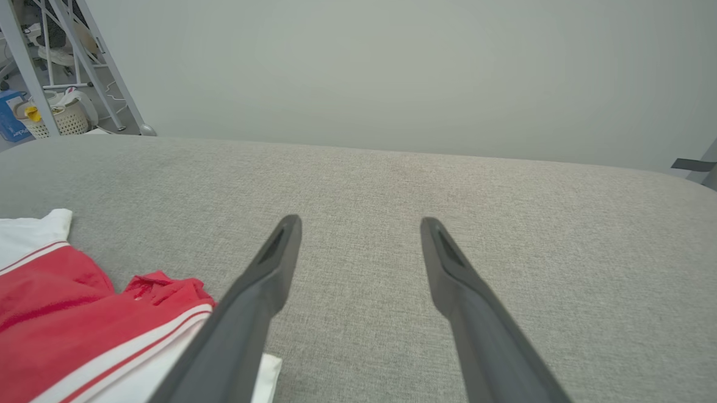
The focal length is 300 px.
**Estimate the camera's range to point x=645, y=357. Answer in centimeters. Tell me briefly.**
In this image, the depth of point x=645, y=357 is roughly 17.9 centimeters.

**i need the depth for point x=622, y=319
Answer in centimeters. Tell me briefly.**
In this image, the depth of point x=622, y=319 is roughly 19.7 centimeters.

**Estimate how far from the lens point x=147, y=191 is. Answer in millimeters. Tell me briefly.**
The depth of point x=147, y=191 is 302 millimeters.

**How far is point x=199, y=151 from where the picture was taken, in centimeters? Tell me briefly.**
Point x=199, y=151 is at a depth of 37.6 centimeters.

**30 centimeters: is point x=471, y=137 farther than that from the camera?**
Yes.

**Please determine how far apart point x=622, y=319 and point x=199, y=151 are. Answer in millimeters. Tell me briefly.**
Measured point to point, point x=622, y=319 and point x=199, y=151 are 441 millimeters apart.

